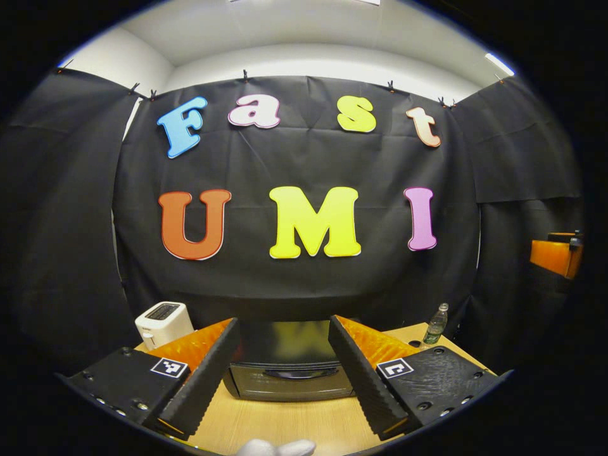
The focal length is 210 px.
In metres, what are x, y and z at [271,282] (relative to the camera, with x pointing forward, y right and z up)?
(0.659, -0.109, -0.210)

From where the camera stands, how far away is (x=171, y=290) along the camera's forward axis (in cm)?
61.2

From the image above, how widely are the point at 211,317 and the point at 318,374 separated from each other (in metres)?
0.525

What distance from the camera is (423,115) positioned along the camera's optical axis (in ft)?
2.406

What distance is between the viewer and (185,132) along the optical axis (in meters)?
0.686

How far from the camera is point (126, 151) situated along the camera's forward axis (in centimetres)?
57.7

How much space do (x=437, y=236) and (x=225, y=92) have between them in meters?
1.218

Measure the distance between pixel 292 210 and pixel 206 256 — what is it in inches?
14.22

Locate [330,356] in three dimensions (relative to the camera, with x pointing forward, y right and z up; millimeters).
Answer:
(312, 57, -276)

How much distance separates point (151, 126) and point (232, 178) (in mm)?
576

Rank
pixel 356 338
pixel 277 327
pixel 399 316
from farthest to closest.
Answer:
pixel 399 316
pixel 277 327
pixel 356 338

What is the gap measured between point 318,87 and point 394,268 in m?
0.989

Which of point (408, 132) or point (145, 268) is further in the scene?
point (408, 132)

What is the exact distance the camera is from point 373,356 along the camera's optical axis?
7.9cm

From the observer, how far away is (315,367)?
27.6 centimetres

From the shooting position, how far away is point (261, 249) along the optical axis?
2.221 ft

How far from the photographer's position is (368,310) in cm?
69.2

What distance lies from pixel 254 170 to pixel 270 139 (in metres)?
0.161

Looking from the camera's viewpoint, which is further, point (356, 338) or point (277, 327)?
point (277, 327)

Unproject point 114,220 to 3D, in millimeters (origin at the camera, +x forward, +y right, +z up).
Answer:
(564, -780, 46)

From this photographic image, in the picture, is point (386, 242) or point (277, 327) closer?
point (277, 327)

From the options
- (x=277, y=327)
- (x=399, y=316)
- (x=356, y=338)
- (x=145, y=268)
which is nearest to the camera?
(x=356, y=338)

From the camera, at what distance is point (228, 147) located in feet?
2.322
